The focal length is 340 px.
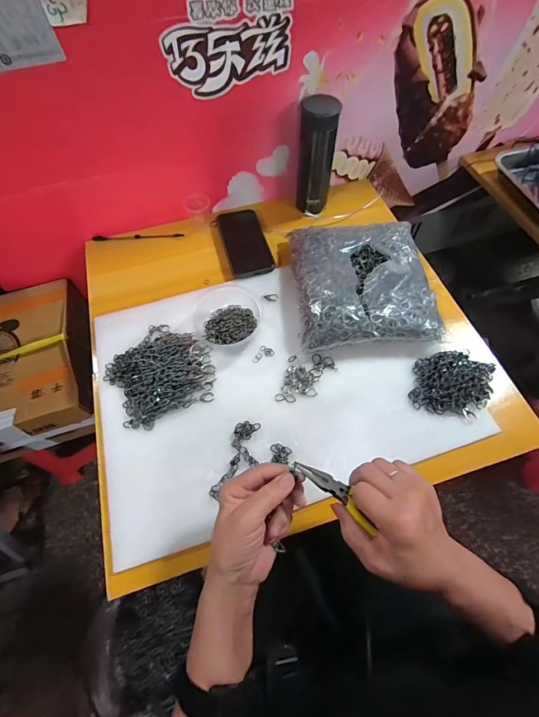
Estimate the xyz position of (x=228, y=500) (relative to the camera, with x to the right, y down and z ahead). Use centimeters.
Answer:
(-4.1, 14.3, 34.6)

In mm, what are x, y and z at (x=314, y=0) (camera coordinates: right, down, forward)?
(64, -510, 462)

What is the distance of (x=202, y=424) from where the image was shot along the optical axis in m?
0.49

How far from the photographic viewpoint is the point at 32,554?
37.03 inches

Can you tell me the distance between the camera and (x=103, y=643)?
2.597ft

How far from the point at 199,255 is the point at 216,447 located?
0.39 meters

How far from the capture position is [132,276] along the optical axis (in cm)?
63.6

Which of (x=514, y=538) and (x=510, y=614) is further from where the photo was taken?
(x=514, y=538)

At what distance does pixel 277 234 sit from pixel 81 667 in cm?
108.1

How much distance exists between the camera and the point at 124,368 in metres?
0.52

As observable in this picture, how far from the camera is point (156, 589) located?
782 millimetres

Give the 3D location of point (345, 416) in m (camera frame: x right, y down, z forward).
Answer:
(0.112, 0.085, 0.499)

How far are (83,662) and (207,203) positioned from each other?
107.4 cm

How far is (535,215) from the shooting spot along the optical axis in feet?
2.10

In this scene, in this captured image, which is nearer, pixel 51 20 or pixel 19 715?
pixel 51 20

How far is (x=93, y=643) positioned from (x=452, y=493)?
936 mm

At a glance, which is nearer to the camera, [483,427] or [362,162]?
[483,427]

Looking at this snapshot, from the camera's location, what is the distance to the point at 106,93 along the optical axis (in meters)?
0.52

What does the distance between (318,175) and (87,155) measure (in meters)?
0.41

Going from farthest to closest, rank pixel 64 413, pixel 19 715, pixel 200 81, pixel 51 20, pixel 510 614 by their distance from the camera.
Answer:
pixel 19 715 > pixel 64 413 > pixel 200 81 > pixel 51 20 > pixel 510 614

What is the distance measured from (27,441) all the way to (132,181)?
557 mm

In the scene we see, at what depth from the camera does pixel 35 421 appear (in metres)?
0.64

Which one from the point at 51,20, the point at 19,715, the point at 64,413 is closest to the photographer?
the point at 51,20
